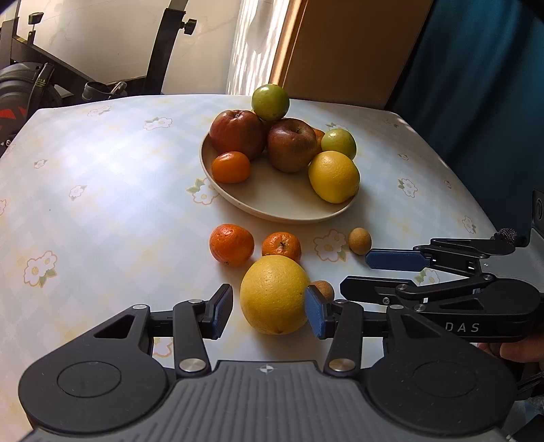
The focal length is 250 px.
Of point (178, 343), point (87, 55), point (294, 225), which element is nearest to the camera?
point (178, 343)

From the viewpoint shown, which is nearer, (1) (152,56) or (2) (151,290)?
(2) (151,290)

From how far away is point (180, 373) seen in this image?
57 mm

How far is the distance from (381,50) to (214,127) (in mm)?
462

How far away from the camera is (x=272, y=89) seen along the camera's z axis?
262 millimetres

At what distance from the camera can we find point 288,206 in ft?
0.909

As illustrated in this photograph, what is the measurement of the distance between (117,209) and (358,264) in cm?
26.1

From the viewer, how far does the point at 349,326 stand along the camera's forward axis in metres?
0.082

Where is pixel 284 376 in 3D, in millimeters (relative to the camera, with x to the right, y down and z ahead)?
(4, 37, 57)

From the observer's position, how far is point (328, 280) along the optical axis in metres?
0.238

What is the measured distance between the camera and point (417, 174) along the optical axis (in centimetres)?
39.6

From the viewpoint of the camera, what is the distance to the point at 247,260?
0.214 metres

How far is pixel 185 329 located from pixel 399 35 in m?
0.664

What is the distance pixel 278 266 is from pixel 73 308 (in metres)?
0.180

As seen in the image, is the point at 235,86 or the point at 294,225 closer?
the point at 294,225

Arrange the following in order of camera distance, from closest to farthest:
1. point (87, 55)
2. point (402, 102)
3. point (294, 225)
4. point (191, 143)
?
point (294, 225)
point (191, 143)
point (402, 102)
point (87, 55)

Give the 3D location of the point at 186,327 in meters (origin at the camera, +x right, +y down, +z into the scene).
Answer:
(-0.028, 0.034, 0.081)

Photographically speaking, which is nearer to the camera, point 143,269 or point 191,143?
point 143,269

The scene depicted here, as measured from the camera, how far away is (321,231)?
0.272 m

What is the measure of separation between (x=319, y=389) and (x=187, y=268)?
183 mm

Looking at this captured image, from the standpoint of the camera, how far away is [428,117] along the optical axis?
1.766 feet

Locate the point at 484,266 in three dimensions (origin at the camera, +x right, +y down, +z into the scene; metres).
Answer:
(0.160, 0.027, 0.135)

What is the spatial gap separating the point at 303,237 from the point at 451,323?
6.89 inches
